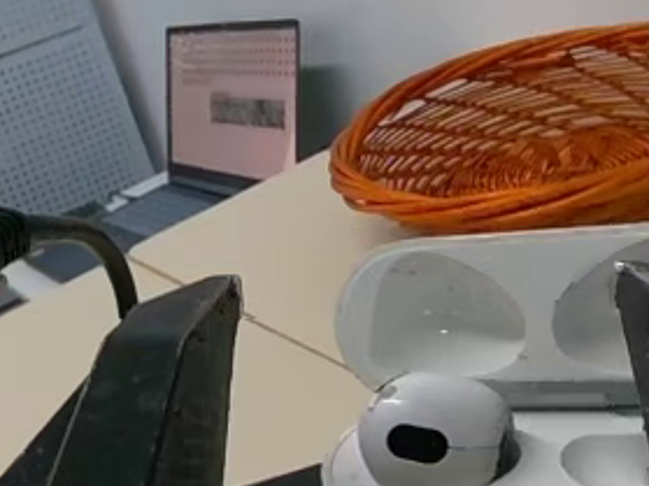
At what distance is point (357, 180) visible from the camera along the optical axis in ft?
1.720

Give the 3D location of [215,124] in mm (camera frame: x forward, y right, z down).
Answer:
(1122, -134, -146)

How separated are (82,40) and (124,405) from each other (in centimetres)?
139.0

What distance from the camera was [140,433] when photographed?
7.0 cm

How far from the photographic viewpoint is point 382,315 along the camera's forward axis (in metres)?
0.120

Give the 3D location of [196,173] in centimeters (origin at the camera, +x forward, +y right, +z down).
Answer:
(117.4, -16.3, -9.0)

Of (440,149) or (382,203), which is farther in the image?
(440,149)

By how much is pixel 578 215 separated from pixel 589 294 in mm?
352

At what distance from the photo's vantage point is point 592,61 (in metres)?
0.637

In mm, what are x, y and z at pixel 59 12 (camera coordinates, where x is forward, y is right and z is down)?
(1358, -395, -344)

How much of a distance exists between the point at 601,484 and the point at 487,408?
0.048ft

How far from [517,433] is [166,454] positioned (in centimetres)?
5.3

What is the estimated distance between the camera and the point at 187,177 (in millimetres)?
1198

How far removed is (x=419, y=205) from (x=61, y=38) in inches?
40.86

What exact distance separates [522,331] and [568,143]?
538 millimetres

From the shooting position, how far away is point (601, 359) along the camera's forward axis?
0.108 meters

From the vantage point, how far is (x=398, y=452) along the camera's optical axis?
0.105m

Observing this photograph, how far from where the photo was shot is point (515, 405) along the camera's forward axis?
0.113 m

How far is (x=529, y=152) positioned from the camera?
63.1cm
